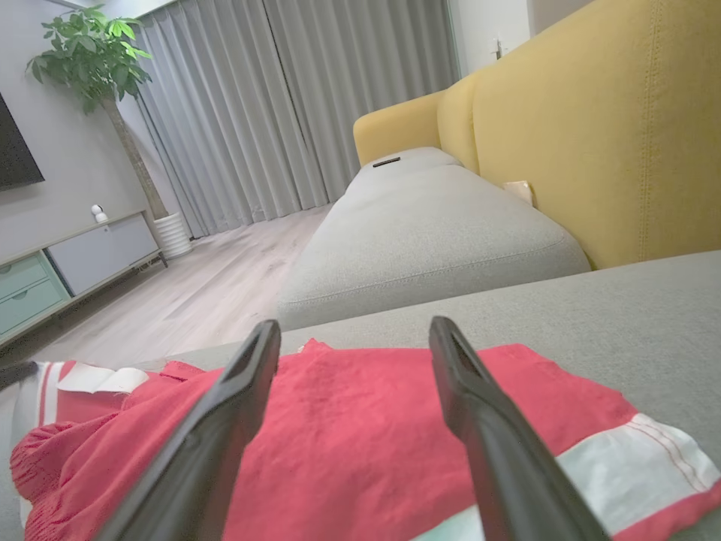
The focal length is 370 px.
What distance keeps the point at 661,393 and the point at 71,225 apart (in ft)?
10.975

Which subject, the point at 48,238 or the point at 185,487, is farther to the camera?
the point at 48,238

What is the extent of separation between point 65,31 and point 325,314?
11.168ft

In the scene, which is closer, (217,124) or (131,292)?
(131,292)

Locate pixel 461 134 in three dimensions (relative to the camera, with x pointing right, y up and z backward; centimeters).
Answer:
(44.2, 59.6, -169.0)

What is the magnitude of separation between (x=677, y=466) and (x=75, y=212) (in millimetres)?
3433

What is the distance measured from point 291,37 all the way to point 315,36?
208 millimetres

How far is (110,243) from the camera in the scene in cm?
250.3

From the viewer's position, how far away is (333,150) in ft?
12.066

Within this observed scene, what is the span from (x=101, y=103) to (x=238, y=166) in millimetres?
1209

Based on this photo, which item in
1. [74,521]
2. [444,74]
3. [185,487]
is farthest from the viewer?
[444,74]

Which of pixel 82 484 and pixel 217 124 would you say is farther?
pixel 217 124

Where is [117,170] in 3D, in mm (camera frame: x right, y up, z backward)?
(-2097, 860, -3181)

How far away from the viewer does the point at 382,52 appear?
3.369m

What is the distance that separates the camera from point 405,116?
8.840 feet

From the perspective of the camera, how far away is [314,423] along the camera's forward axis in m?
0.181

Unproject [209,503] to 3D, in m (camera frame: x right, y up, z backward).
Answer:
(-0.026, -0.039, -0.058)

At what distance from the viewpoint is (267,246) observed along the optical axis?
9.022 ft

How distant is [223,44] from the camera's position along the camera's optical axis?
134.70 inches

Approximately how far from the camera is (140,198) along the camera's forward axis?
11.113ft

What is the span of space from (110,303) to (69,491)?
2.767 meters

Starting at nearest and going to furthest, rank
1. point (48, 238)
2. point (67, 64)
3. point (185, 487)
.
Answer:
point (185, 487) → point (48, 238) → point (67, 64)

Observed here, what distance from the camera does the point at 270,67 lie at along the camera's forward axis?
11.354 ft
